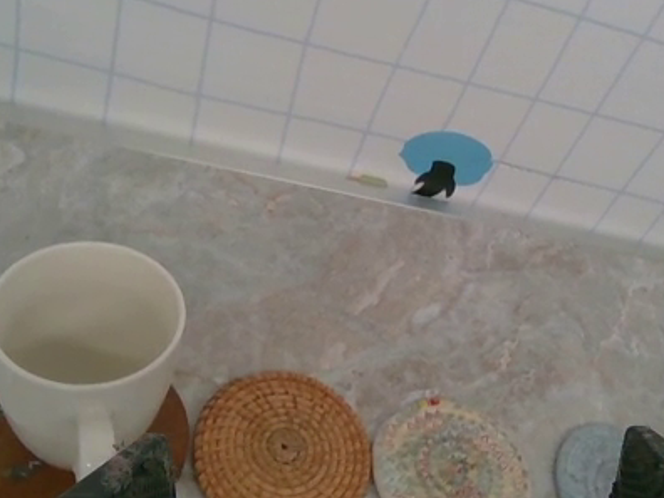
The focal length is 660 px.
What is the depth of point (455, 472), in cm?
41.5
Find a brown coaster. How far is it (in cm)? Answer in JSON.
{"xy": [12, 483], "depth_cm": 32.4}
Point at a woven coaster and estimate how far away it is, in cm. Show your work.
Position in the image: (280, 446)
Edge pixels: (193, 456), (369, 456)
Size in pixels = 369 - 193 = 176 px
Actual size ≈ 10.5 cm
Depth = focal length · actual size / size in pixels = 660 · 10.5 / 176 = 39.4 cm
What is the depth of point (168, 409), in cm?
37.7
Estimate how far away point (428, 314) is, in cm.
51.5
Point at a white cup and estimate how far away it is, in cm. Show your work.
Position in the image: (83, 316)
Edge pixels: (26, 446), (125, 248)
Size in pixels = √((125 - 26)² + (446 - 248)²) = 221 px
Actual size ≈ 10.1 cm
Depth = focal length · actual size / size in pixels = 660 · 10.1 / 221 = 30.2 cm
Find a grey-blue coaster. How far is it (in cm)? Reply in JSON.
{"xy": [586, 463], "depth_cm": 45.3}
